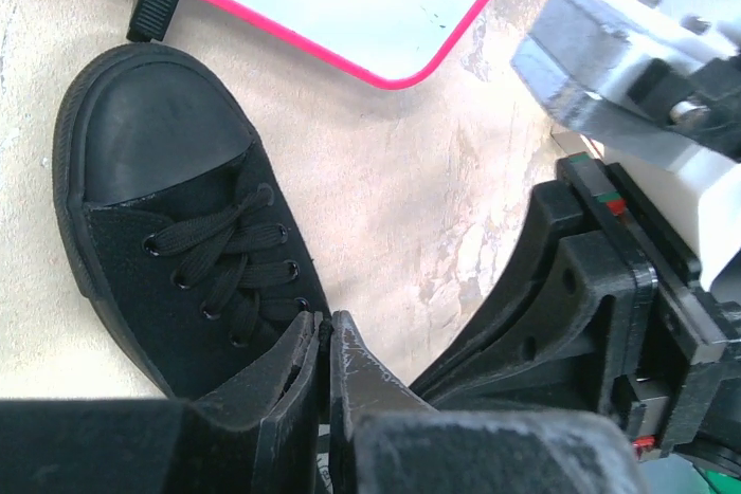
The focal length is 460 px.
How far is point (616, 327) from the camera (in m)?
0.13
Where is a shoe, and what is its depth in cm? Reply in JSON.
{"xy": [190, 256], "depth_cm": 16.9}
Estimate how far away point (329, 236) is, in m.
0.26
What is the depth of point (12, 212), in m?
0.17
